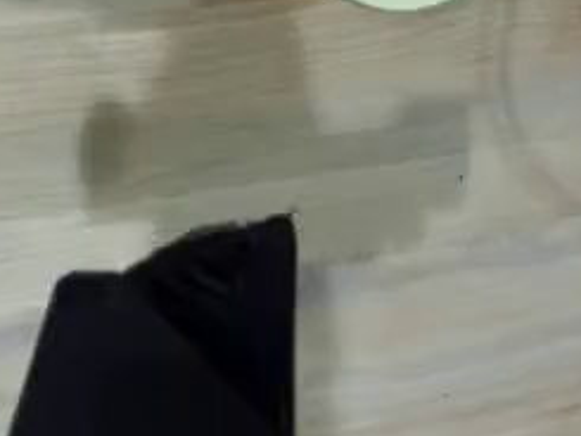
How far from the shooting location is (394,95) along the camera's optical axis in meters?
0.445

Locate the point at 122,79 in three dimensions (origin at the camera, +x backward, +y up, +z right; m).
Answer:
(-0.417, 0.068, -0.082)

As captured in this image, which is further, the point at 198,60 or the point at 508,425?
the point at 508,425

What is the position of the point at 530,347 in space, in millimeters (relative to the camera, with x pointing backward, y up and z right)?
(-489, -72, 135)

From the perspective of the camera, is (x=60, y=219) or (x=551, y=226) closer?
(x=60, y=219)

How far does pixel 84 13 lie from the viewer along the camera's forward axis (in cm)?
40.7

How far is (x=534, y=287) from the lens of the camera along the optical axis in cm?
48.2

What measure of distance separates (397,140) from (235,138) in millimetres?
85

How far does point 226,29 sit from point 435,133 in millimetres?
122

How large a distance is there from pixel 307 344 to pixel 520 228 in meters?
0.133

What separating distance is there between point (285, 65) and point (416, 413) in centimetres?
20.5

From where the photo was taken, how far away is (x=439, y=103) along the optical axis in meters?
0.450

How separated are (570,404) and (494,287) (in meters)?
0.087

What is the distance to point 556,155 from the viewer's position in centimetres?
46.8

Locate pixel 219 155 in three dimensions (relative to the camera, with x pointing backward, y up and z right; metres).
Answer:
(-0.434, 0.032, -0.036)

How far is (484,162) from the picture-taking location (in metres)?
0.461

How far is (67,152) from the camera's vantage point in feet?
1.376

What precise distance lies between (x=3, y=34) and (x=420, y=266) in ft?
0.795

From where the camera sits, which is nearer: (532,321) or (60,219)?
(60,219)

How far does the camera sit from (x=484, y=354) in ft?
1.589

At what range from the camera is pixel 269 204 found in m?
0.444
